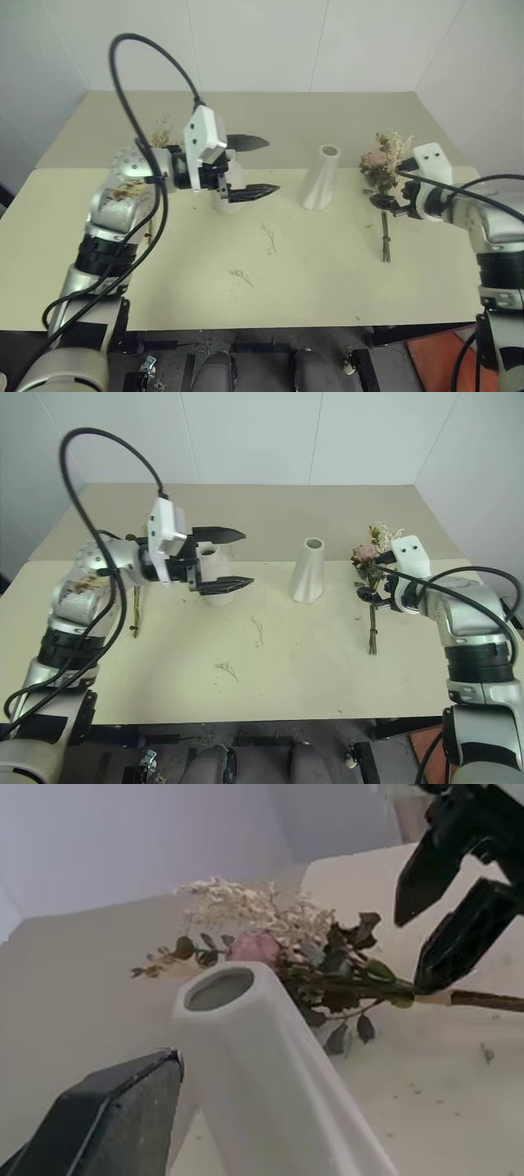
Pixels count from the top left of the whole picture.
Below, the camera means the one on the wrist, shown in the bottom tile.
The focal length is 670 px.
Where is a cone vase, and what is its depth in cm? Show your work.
Location: (286, 1126)
Edges: (219, 1153), (343, 1083)
Apparent span = sqrt((343 - 219)**2 + (1153 - 1083)**2) = 142 px
Actual span ~ 6.2 cm
Distance from the camera = focal length * actual span / apparent span = 670 * 6.2 / 142 = 29.3 cm
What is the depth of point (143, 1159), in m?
0.087
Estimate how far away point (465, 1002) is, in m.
0.419
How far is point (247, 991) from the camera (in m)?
0.256
